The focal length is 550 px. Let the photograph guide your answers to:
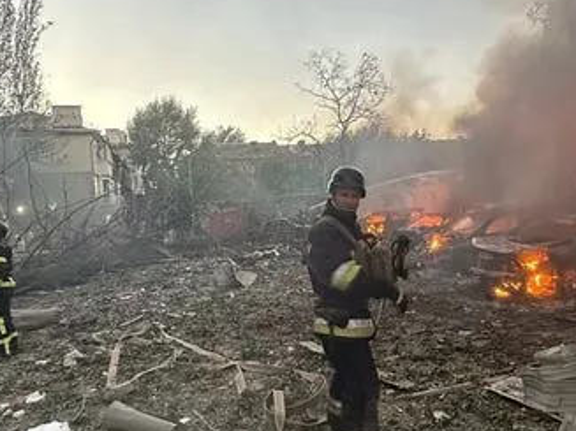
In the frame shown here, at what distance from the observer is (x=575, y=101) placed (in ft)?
63.2

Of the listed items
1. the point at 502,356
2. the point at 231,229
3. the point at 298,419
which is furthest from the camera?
the point at 231,229

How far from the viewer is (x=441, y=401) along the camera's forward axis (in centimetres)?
455

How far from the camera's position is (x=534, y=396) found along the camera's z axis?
4.15m

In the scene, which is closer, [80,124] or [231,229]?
[231,229]

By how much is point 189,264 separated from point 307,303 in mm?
6121

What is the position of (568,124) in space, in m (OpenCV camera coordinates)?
(10.32, -3.36, 19.16)

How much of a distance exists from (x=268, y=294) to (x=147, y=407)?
535cm

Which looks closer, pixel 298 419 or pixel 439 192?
pixel 298 419

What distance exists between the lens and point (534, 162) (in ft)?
63.4

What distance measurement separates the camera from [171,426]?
4.38m

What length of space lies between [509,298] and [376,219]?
312 inches

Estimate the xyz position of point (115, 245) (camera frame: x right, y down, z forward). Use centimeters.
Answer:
(-452, 78, 1511)

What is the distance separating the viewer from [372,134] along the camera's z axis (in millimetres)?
40399

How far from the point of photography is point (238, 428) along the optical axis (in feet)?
14.1

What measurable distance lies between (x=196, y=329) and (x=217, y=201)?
13.6 meters

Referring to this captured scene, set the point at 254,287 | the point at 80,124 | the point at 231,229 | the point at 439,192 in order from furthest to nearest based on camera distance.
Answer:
the point at 80,124 > the point at 439,192 > the point at 231,229 > the point at 254,287

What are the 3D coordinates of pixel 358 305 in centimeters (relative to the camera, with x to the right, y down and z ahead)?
(45, 56, 339)

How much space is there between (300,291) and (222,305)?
1.73 metres

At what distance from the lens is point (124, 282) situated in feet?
40.6

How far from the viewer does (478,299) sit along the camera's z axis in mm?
9019

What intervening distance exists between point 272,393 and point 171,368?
5.05 ft

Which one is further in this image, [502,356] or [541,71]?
[541,71]
